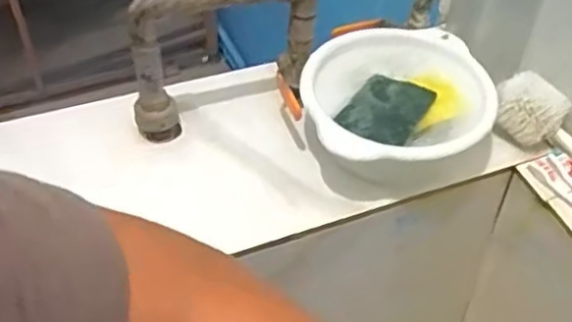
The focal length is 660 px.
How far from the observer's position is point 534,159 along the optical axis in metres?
0.719

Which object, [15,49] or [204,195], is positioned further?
[15,49]

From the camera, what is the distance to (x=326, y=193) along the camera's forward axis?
2.268ft

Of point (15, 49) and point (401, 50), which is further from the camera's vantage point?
point (15, 49)

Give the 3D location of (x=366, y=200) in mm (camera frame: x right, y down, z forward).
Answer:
(84, 41, 675)

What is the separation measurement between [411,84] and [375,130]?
0.075m

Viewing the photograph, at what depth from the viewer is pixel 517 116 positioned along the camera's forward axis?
709 mm

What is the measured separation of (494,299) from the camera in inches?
33.67

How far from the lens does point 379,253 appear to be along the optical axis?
0.740m

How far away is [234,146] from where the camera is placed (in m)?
0.741

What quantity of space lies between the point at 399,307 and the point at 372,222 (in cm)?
21.0

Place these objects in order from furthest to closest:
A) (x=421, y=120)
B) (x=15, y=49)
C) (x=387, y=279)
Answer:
(x=15, y=49)
(x=387, y=279)
(x=421, y=120)

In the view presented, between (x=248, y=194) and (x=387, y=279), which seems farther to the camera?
(x=387, y=279)

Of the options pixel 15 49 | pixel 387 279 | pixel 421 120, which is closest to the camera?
pixel 421 120

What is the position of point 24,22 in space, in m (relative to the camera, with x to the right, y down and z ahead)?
(-0.712, -0.377, 1.870)

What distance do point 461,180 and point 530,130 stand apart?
0.095m

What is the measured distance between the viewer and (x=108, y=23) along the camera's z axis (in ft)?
6.686

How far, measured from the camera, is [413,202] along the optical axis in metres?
0.692

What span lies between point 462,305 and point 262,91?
405mm

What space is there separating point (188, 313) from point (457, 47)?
568mm

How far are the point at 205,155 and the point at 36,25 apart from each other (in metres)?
1.421

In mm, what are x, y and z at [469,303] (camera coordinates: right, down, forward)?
(254, 198, 885)

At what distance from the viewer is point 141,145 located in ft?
2.389
